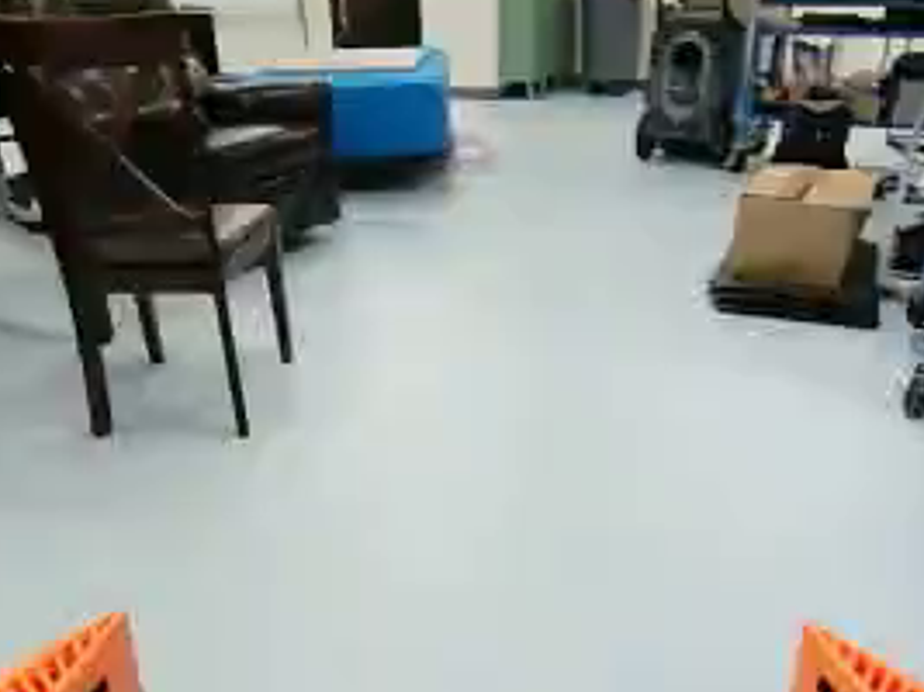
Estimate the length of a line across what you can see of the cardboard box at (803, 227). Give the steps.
Real size ~ 37.2 cm
Endpoints: (738, 218), (854, 234)
Size in the image = sqrt((854 - 738)**2 + (234 - 218)**2) = 117 px
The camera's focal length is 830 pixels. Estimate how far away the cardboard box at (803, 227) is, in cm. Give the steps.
Distance = focal length * real size / size in the image = 830 * 37.2 / 117 = 263.9 cm
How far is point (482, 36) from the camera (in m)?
6.790
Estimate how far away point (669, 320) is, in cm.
265.3
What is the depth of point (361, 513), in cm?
169.5
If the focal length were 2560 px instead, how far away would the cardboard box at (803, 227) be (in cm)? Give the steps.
Distance = focal length * real size / size in the image = 2560 * 37.2 / 117 = 813.9 cm
